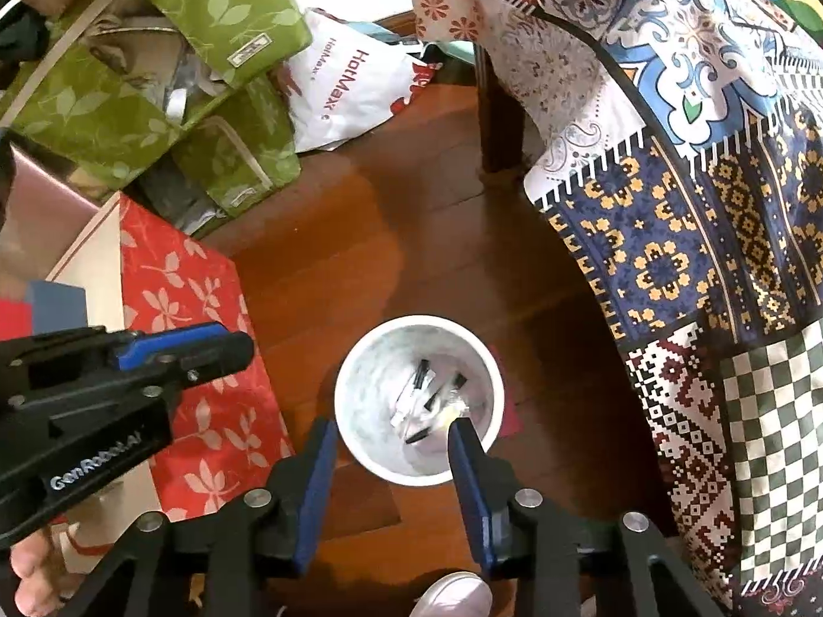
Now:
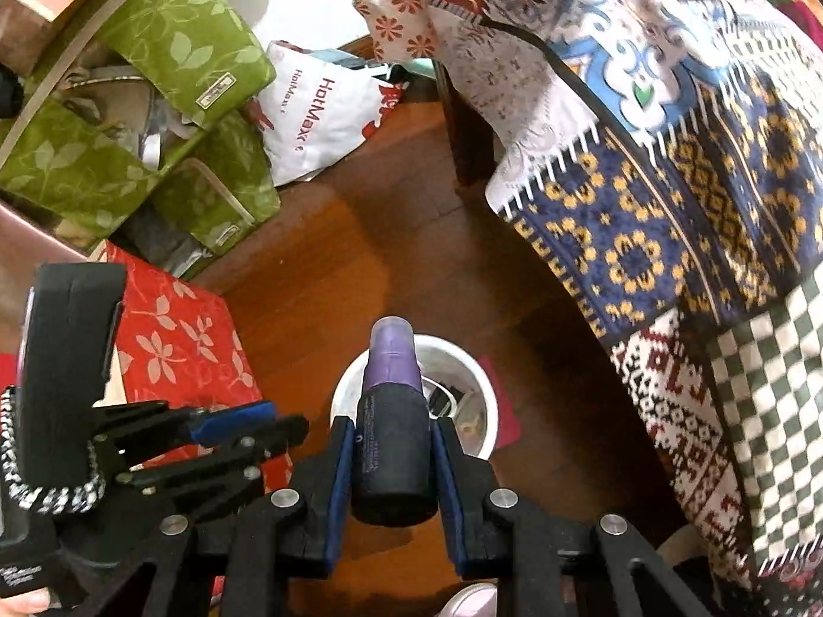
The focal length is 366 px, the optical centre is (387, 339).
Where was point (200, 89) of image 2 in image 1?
[233, 47]
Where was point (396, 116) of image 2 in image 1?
[425, 95]
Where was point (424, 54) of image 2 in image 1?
[467, 36]
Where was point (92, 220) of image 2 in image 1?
[108, 171]
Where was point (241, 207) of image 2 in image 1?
[261, 170]
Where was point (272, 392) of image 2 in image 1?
[274, 360]
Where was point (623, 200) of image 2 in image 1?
[659, 208]
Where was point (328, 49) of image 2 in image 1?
[363, 21]
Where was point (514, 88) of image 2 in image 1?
[560, 82]
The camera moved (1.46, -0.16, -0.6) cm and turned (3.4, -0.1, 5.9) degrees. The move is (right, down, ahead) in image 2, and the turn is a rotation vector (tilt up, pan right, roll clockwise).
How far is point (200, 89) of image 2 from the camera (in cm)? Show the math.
Match in image 1: (233, 47)
Lens distortion: too large to triangulate
Depth ~ 34.9 cm
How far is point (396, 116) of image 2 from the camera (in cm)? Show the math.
Match in image 1: (425, 95)
Lens distortion: too large to triangulate
Depth ~ 73.1 cm
